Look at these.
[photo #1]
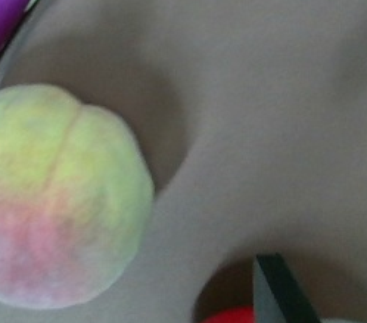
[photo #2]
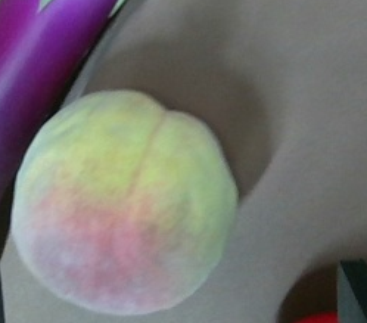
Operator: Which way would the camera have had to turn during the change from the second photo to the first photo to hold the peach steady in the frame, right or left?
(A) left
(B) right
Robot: (A) left
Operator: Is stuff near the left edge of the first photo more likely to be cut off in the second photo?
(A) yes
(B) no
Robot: (B) no
